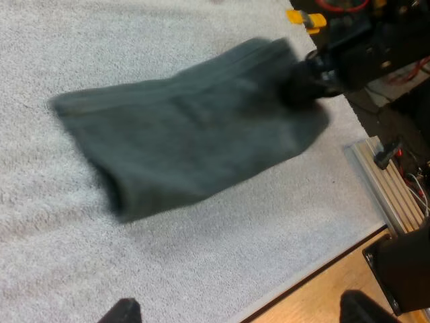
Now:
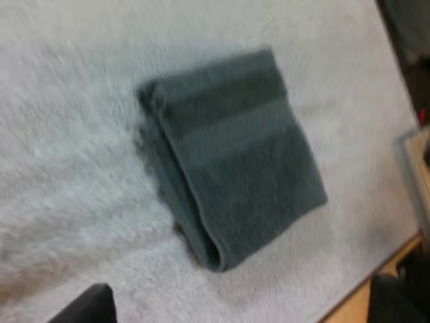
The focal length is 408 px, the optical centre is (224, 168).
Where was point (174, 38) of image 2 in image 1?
[130, 73]
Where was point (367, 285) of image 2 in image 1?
[331, 263]
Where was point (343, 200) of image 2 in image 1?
[297, 192]
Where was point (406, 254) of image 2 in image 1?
[372, 240]
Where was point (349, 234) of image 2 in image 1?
[306, 219]
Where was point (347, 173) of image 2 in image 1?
[298, 171]
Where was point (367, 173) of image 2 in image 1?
[319, 172]
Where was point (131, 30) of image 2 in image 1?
[95, 68]
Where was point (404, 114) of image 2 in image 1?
[352, 128]
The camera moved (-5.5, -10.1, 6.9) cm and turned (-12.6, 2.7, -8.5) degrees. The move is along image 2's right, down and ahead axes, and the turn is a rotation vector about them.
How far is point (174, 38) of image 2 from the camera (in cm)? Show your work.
In image 1: (130, 73)
Lens distortion: small
Corrected for the turn = (130, 73) rotated by (12.6, -2.7, 8.5) degrees = (124, -46)
Shift in y = -46 − 38 = -84 px
Pixels from centre = -46 − 168 = -214 px
Depth = (focal length × move down − pixels from centre × move ahead) / shift = (408 × (-10.1) − (-214) × 6.9) / (-84) = (-4120.8 − (-1476.6)) / (-84) = -2644.2 / (-84) = 31.5 cm
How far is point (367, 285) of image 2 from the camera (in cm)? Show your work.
In image 1: (331, 263)
Lens distortion: small
Corrected for the turn = (331, 263) rotated by (12.6, -2.7, 8.5) degrees = (300, 184)
Shift in y = 184 − 285 = -101 px
Pixels from centre = 184 − 168 = 16 px
Depth = (focal length × move down − pixels from centre × move ahead) / shift = (408 × (-10.1) − 16 × 6.9) / (-101) = (-4120.8 − 110.4) / (-101) = -4231.2 / (-101) = 41.9 cm
